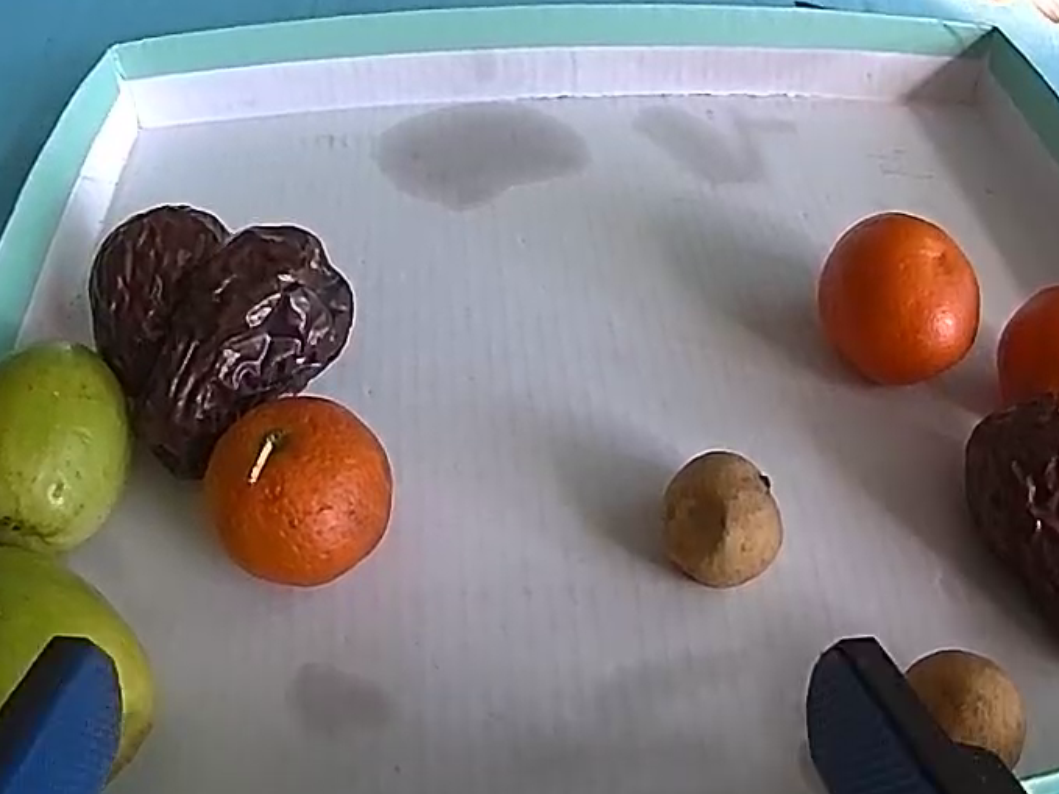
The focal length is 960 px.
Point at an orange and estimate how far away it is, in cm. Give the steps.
Pixel: (297, 489)
Endpoints: (230, 560), (366, 424)
Span in pixels = sqrt((366 - 230)^2 + (560 - 424)^2) = 192 px
Actual span ≈ 3.5 cm
Distance = focal length * actual span / span in pixels = 960 * 3.5 / 192 = 17.5 cm
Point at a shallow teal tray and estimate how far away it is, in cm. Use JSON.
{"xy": [618, 253], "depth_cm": 24.2}
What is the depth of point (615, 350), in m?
0.220
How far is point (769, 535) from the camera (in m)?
0.169
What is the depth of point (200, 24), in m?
0.332
